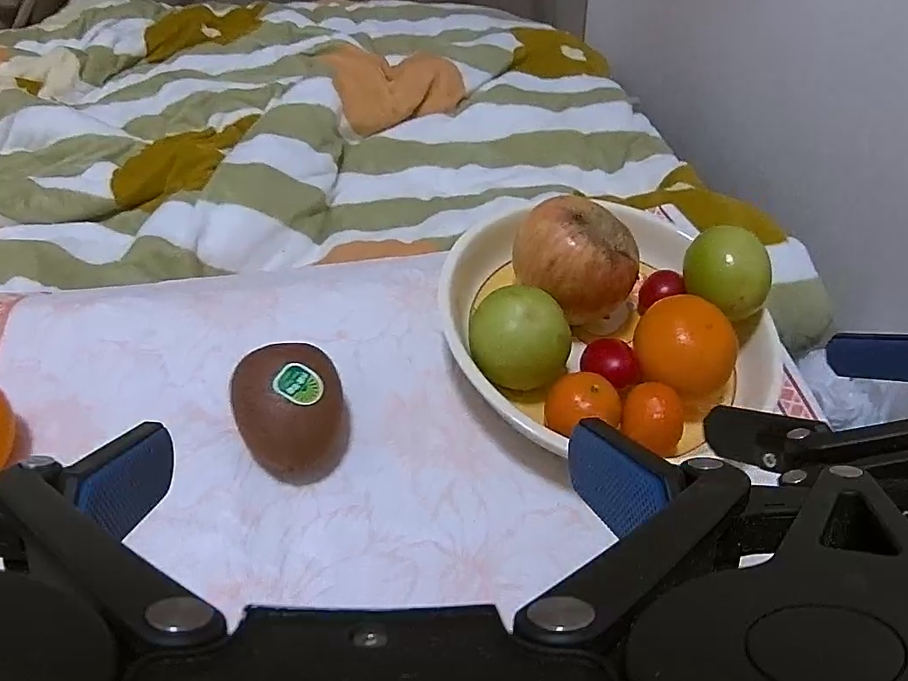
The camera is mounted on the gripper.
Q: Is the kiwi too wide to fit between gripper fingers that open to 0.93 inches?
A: Yes.
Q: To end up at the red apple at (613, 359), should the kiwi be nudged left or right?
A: Right.
